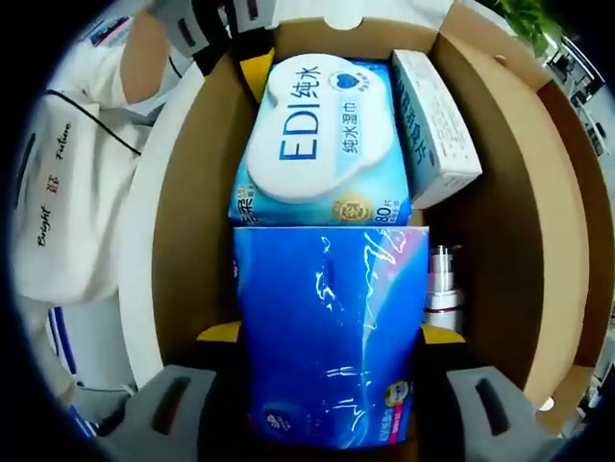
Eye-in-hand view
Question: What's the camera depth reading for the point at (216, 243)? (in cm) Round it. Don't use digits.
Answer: Ten centimetres

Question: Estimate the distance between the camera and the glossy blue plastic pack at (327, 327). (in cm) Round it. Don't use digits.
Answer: Eight centimetres

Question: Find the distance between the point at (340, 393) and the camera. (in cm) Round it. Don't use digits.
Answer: Seven centimetres

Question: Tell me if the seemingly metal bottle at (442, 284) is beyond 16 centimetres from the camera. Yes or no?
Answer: No

